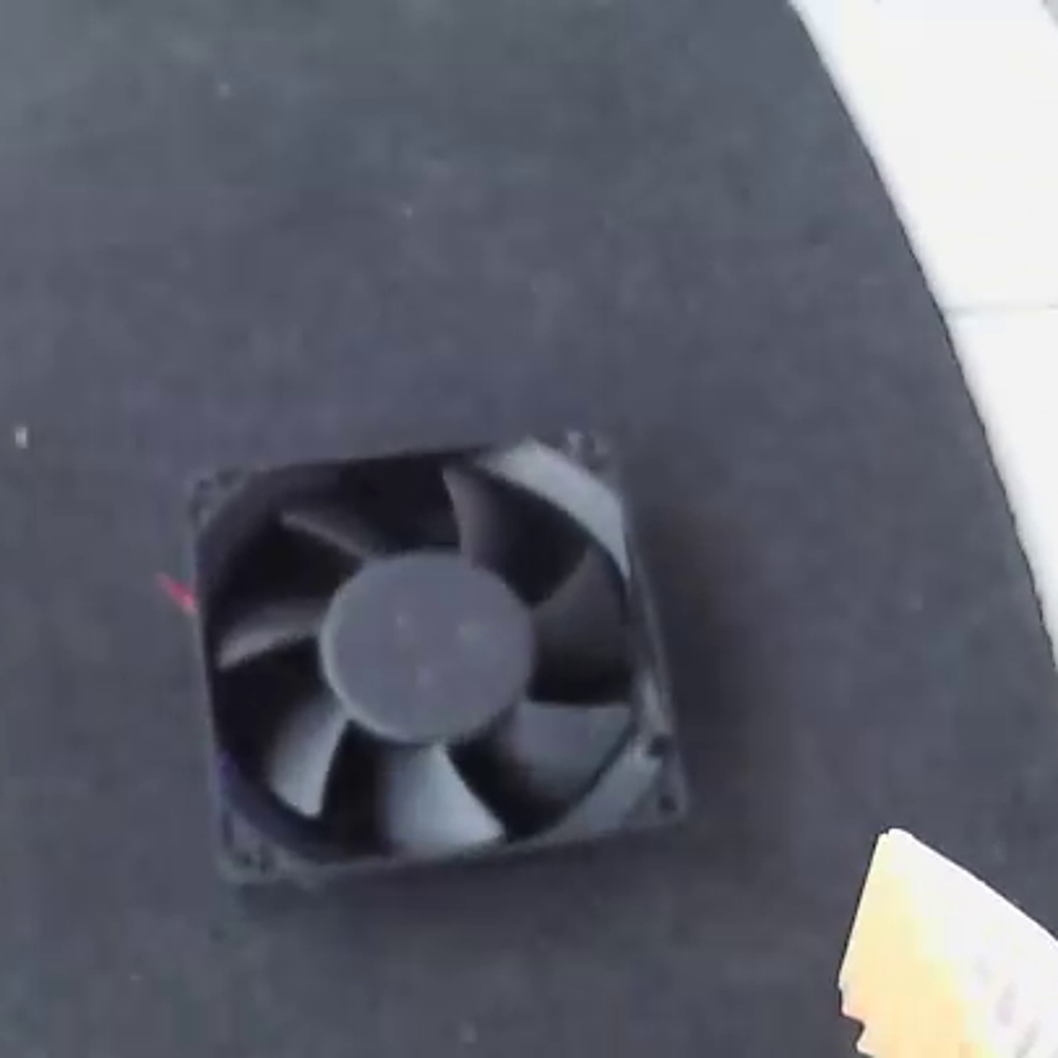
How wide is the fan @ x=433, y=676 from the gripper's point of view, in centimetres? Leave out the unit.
9.2
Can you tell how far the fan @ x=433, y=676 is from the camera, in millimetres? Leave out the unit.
289
